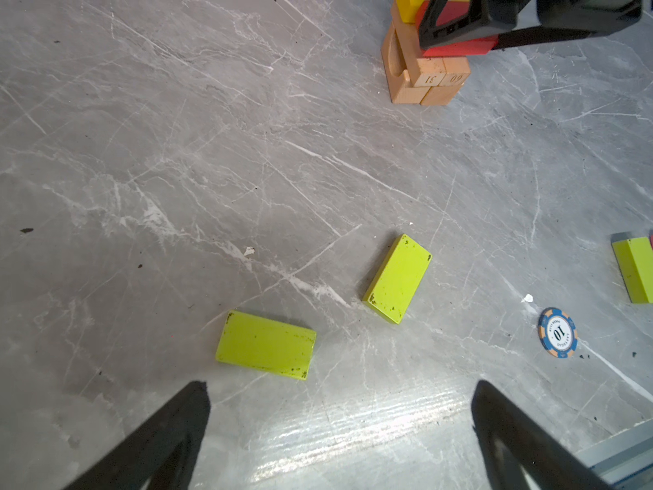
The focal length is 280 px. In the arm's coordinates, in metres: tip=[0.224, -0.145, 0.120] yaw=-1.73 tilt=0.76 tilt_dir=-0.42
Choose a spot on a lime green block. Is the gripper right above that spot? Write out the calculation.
Lime green block: at (264, 344)
Where the gripper would land: (304, 360)
Offset right in the picture ~ -0.026 m
Offset up in the picture ~ 0.010 m
Picture right, in the arm's axes = (cos(yaw), sin(yaw)) = (cos(-1.73), sin(-1.73)) = (-0.159, -0.987)
Picture up, in the arm's axes = (-sin(yaw), cos(yaw)) = (0.987, -0.159)
Move = offset right * picture right + offset up * picture up = -0.026 * (-0.159, -0.987) + 0.010 * (0.987, -0.159) = (0.014, 0.024) m
New position = tip + move = (0.224, -0.145) + (0.014, 0.024) = (0.238, -0.121) m
Length of the move = sqrt(0.014**2 + 0.024**2) = 0.028 m
Lined up (within 0.02 m)? 0.028 >= 0.02, so no
